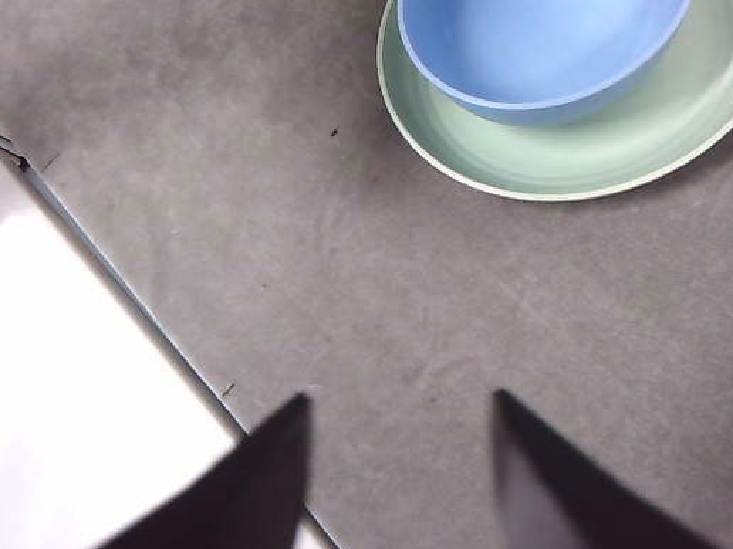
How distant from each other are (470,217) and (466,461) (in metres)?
0.122

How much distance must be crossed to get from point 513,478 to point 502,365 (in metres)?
0.206

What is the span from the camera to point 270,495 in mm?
95

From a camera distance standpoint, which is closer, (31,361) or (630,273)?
(630,273)

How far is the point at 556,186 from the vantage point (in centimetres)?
30.7

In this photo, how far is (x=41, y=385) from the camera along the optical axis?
0.390m

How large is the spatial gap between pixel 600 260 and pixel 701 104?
8.6cm

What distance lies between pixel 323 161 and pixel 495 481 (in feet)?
0.652

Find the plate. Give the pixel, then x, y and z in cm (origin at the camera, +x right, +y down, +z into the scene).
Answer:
[671,119], at (14.3, -7.3, 29.4)

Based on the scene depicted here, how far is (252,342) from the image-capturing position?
13.92 inches

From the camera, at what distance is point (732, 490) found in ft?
0.840

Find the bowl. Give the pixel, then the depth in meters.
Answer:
(550, 6), 0.340 meters

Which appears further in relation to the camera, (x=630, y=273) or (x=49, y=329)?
(x=49, y=329)

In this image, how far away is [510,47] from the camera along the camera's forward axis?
342 mm

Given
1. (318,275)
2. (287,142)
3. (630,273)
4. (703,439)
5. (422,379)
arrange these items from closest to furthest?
(703,439) → (630,273) → (422,379) → (318,275) → (287,142)

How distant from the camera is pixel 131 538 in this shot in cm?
7.7

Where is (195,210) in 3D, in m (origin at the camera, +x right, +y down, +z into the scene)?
(-0.103, -0.039, 0.393)

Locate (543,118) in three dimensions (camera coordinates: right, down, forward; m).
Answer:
(0.079, -0.070, 0.281)

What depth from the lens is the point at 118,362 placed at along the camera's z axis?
1.233 feet
